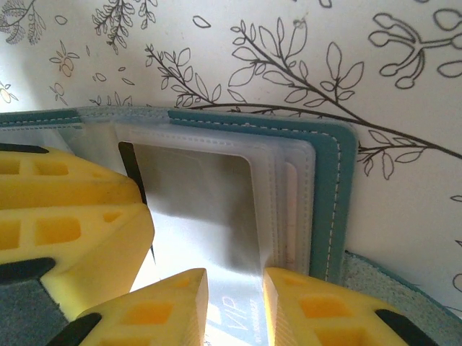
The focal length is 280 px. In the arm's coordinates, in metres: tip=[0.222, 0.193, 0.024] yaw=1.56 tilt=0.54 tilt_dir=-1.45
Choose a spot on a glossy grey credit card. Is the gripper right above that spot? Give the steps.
Glossy grey credit card: at (209, 216)
Spot straight below the gripper: (247, 264)
Gap right in the image ≈ -0.015 m
Gap up in the image ≈ 0.017 m
Image right, in the arm's axes = (cos(yaw), sin(yaw)) = (cos(1.56), sin(1.56)) = (0.011, 1.000)
Image up, in the arm's axes = (-sin(yaw), cos(yaw)) = (-1.000, 0.011)
Move = gap right * image right + gap up * image up = -0.015 * (0.011, 1.000) + 0.017 * (-1.000, 0.011) = (-0.017, -0.015) m
Target = tip + move = (0.222, 0.193) + (-0.017, -0.015) = (0.205, 0.178) m
Length of the move = sqrt((-0.017)^2 + (-0.015)^2) = 0.023 m
Lined up (within 0.02 m)? 0.023 >= 0.02, so no
